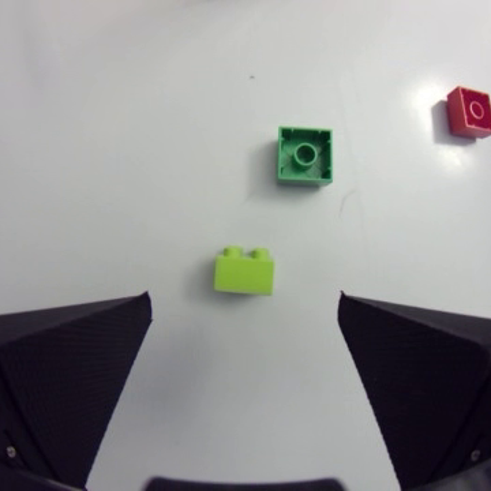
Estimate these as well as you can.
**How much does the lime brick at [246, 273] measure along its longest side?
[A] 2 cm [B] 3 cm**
[B] 3 cm

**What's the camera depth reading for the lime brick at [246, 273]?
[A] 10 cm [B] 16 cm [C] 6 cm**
[B] 16 cm

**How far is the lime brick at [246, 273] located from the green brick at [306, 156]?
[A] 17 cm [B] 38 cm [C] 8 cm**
[C] 8 cm

